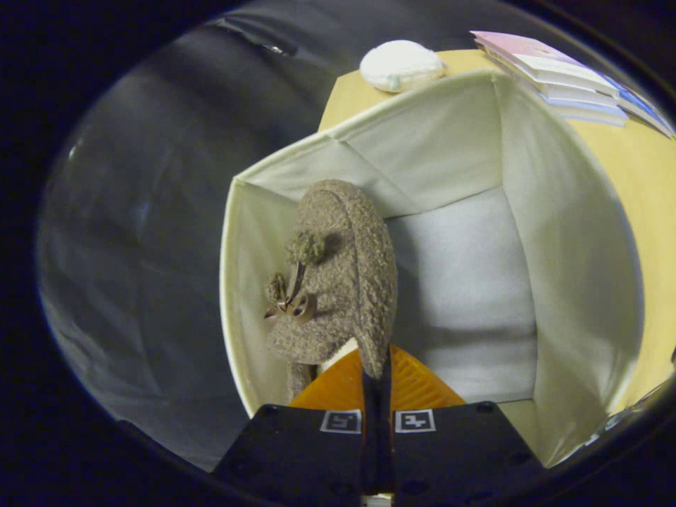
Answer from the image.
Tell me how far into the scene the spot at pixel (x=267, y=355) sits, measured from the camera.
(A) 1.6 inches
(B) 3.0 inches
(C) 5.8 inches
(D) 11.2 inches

C

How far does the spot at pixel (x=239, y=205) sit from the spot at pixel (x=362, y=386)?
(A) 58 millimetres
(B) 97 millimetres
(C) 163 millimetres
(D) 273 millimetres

C

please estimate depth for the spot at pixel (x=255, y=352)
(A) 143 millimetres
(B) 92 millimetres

A

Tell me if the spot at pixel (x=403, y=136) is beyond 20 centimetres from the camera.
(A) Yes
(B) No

B

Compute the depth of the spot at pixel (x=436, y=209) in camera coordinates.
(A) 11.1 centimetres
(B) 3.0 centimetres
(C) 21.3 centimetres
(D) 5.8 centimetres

C

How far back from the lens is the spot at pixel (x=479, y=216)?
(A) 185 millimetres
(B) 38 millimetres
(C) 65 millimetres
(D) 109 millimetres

A

